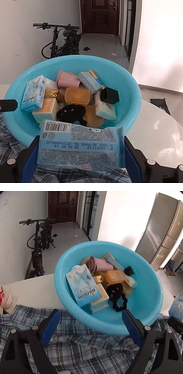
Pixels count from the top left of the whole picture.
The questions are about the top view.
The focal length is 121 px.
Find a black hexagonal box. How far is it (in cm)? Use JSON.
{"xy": [109, 95], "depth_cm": 28.5}
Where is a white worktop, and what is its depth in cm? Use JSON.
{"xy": [155, 130], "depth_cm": 29.3}
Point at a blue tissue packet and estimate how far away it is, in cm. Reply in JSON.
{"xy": [80, 146], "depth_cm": 9.1}
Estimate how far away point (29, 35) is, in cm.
121.2
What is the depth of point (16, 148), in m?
0.272
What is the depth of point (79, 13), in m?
3.014
